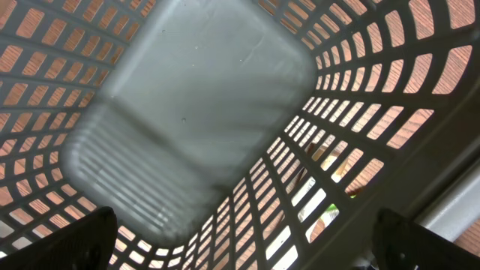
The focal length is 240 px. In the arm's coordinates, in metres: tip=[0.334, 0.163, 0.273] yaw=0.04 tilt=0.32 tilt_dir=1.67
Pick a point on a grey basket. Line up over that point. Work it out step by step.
Grey basket: pixel (380, 130)
Where the gripper would land: (243, 134)
Gap right in the image ≈ 0.090 m
Gap up in the image ≈ 0.029 m
Image right, in the arm's axes = (cos(yaw), sin(yaw)) = (cos(0.04), sin(0.04)) = (0.999, 0.040)
Image up, in the arm's axes = (-sin(yaw), cos(yaw)) = (-0.040, 0.999)
Move = gap right × image right + gap up × image up = 0.090 × (0.999, 0.040) + 0.029 × (-0.040, 0.999) = (0.089, 0.033) m
New position = tip + move = (0.334, 0.163) + (0.089, 0.033) = (0.423, 0.196) m
Distance to move = √(0.089² + 0.033²) = 0.095 m
Lined up to begin with (within 0.02 m)? 0.095 ≥ 0.02, so no
